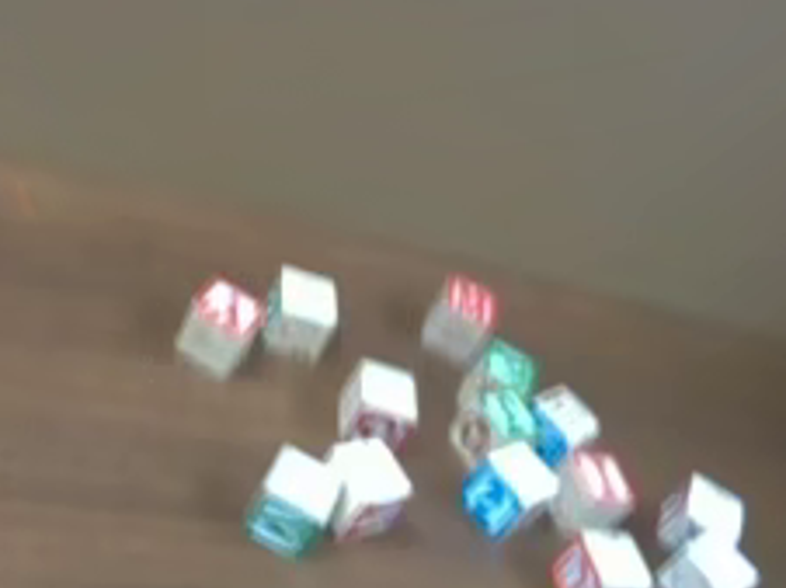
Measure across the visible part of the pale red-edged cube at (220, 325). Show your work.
Real size ≈ 4.3 cm
Endpoints: (199, 365), (241, 289)
Size in the image = sqrt((241 - 199)^2 + (365 - 289)^2) = 87 px
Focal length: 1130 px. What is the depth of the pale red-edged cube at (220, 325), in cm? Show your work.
Distance from the camera = focal length * real size / size in the image = 1130 * 4.3 / 87 = 55.9 cm
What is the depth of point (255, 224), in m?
0.665
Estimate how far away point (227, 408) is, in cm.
54.8
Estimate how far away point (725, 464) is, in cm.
66.8
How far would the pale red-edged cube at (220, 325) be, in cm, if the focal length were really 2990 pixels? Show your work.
Distance from the camera = focal length * real size / size in the image = 2990 * 4.3 / 87 = 147.8 cm
